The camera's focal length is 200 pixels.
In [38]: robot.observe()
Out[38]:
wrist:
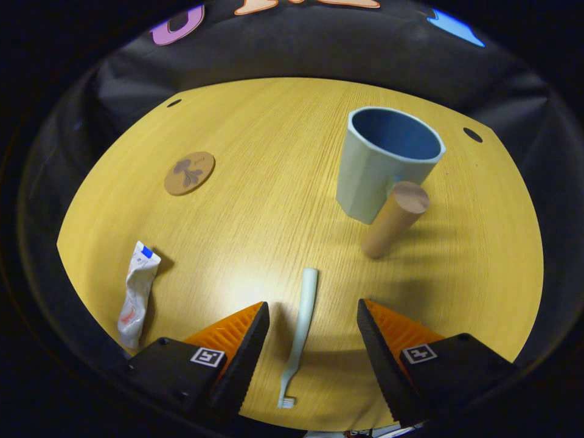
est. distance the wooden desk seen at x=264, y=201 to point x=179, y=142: 23.8 centimeters
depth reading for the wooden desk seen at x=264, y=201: 20.5 centimeters
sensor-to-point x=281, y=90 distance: 34.5 centimeters
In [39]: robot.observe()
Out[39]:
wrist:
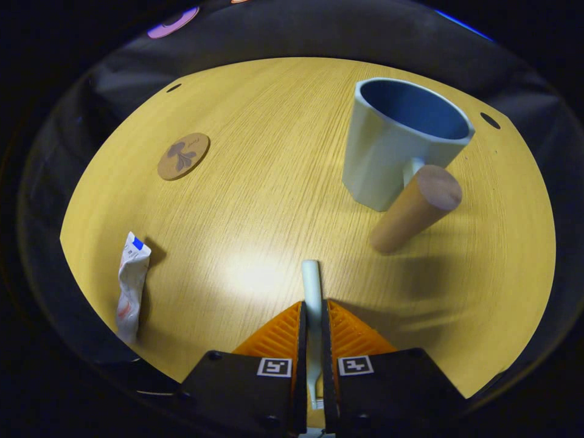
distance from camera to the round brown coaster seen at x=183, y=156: 20.7 centimeters
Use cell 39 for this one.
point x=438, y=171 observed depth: 6.0 centimeters
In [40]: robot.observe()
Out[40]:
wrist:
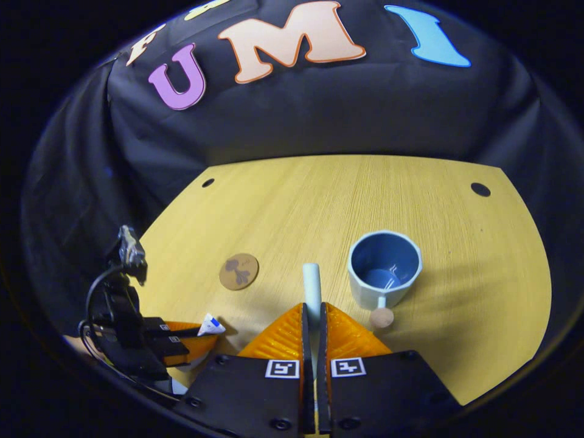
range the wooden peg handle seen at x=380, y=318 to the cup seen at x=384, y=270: 11.7 centimeters
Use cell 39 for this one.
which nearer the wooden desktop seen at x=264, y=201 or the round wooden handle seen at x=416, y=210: The round wooden handle
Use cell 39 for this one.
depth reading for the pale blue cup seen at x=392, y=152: 8.9 centimeters
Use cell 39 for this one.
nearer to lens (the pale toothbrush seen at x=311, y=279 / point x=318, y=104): The pale toothbrush seen at x=311, y=279
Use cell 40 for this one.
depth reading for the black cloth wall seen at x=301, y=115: 45.6 centimeters
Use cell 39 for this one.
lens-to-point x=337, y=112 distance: 20.5 centimeters
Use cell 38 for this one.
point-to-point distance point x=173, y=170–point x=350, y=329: 31.5 centimeters
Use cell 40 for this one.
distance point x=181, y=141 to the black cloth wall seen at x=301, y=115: 47.0 centimeters
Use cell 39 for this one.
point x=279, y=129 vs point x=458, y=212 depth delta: 6.3 centimeters
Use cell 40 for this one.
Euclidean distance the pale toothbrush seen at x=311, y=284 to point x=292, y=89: 50.3 centimeters
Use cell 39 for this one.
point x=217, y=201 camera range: 17.9 centimeters
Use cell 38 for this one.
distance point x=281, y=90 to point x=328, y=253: 40.4 centimeters
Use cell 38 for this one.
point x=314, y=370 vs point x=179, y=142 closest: Point x=314, y=370
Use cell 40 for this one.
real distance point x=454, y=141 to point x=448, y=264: 39.0 centimeters
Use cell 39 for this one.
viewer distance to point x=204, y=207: 17.8 centimeters
